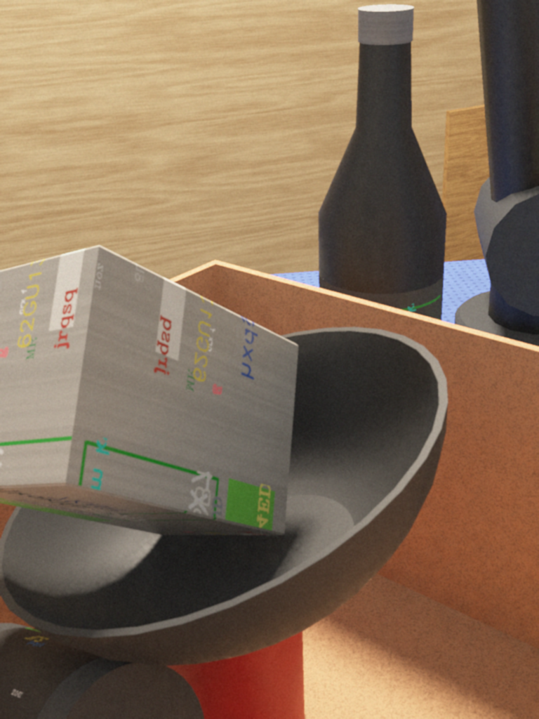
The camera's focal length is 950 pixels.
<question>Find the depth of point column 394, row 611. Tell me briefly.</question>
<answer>Roughly 52.0 centimeters.</answer>
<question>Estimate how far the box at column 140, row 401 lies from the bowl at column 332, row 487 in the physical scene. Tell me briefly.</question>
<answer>11.3 centimeters</answer>
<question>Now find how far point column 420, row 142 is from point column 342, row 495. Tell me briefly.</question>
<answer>Around 275.2 centimeters.</answer>
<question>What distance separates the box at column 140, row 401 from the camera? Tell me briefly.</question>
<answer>Around 30.9 centimeters.</answer>
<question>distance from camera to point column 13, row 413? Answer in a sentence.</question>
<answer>It's 30.4 centimeters away.</answer>
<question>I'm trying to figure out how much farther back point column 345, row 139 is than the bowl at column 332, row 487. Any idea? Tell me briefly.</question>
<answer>by 251.1 centimeters</answer>
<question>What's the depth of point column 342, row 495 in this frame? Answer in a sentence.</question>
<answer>It's 38.4 centimeters away.</answer>
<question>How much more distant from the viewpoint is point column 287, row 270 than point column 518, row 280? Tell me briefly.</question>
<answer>Just about 229.8 centimeters.</answer>
